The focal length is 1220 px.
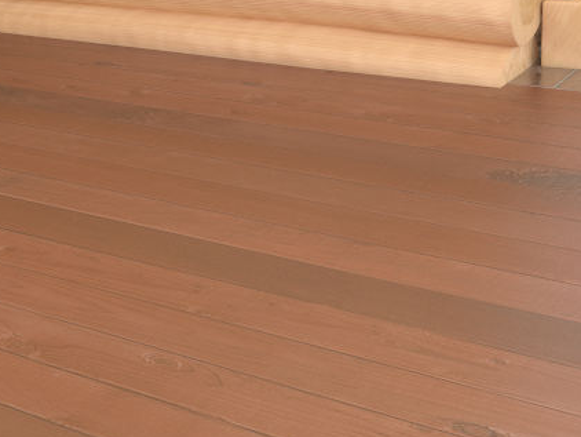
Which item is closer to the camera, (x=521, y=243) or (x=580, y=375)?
(x=580, y=375)

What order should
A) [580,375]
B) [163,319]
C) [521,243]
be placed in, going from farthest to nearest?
[521,243] → [163,319] → [580,375]

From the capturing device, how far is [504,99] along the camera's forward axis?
4.69 metres

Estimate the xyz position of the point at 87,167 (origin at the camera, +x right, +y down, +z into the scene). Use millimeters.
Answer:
(-720, -180, 4284)

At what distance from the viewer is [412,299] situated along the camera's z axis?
3.25 m

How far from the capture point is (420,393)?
2.82m

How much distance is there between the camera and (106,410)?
282 cm

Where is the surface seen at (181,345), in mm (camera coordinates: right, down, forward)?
(-277, 320, 3080)

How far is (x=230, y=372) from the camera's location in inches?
116

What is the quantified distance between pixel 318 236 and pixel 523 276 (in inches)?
24.7

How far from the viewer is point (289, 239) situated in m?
3.63

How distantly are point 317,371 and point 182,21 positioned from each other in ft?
9.79

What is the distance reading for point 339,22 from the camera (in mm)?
5185

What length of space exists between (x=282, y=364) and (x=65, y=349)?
1.86ft

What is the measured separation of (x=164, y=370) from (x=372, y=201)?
1132 mm

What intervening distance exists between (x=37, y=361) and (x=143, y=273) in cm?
53

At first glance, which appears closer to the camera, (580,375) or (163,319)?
(580,375)

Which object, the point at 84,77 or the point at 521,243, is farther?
the point at 84,77

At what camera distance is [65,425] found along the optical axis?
277 centimetres

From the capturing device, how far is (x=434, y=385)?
2854 millimetres

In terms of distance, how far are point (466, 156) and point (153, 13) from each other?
6.91 ft

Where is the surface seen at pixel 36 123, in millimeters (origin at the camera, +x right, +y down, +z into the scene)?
(-1005, -376, 4768)

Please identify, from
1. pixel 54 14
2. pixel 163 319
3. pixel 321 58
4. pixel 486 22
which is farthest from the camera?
pixel 54 14
